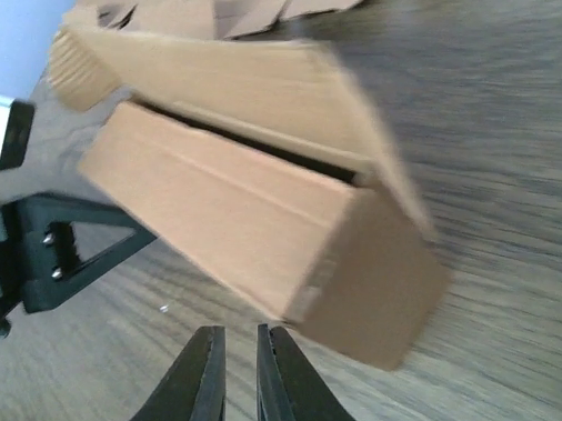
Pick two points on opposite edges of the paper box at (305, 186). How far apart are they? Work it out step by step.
Physical size ~ 22.2 cm
Edges: (70, 24), (447, 284)
Apparent size = sqrt((447 - 70)**2 + (284 - 24)**2) = 458 px
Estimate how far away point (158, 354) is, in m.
0.286
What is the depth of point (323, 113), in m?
0.120
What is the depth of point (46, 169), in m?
0.518
